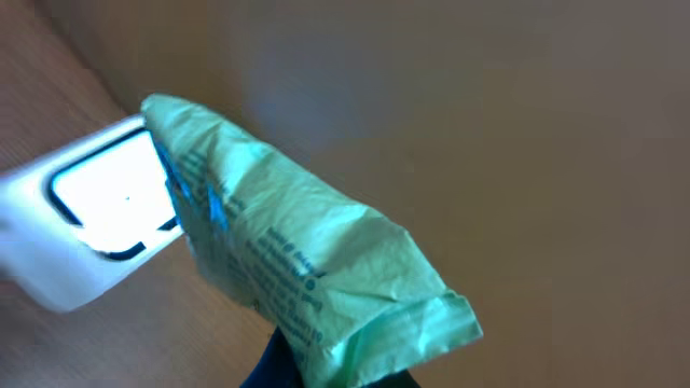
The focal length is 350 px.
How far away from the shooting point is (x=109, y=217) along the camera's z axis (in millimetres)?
240

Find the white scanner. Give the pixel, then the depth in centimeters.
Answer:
[93,216], 23.4 centimeters

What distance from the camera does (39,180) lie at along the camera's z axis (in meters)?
0.221

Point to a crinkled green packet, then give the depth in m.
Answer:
[293, 259], 0.074 m

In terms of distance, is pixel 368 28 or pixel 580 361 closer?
pixel 368 28

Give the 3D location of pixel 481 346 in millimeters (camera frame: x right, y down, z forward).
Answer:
(145, 161, 363)

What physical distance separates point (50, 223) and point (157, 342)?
0.436 feet

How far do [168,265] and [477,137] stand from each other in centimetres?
28.7

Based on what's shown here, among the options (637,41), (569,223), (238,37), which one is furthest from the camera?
(238,37)

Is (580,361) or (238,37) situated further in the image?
(580,361)

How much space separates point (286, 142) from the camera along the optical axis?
315 mm

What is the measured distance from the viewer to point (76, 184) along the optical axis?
232mm

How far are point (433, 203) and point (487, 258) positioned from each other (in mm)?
69

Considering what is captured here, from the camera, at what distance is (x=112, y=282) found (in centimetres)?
24.8

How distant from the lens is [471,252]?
0.994 feet

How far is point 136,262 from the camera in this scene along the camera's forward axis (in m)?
0.249

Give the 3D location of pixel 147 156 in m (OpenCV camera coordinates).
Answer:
(-0.146, -0.027, 0.261)

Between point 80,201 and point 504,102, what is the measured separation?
28.7 centimetres

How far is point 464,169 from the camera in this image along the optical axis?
0.263 meters
